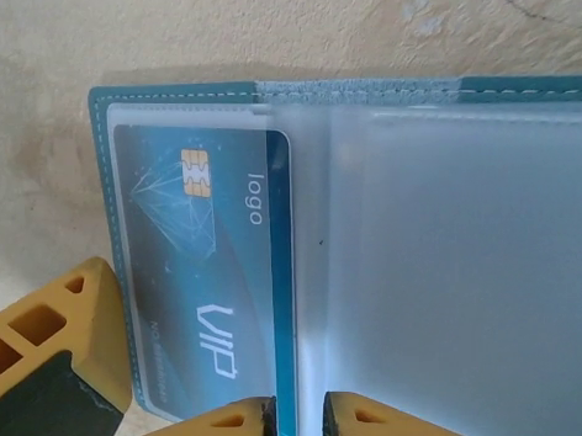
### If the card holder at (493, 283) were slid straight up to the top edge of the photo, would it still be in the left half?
No

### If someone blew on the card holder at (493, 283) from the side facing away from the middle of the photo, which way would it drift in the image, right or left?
Left

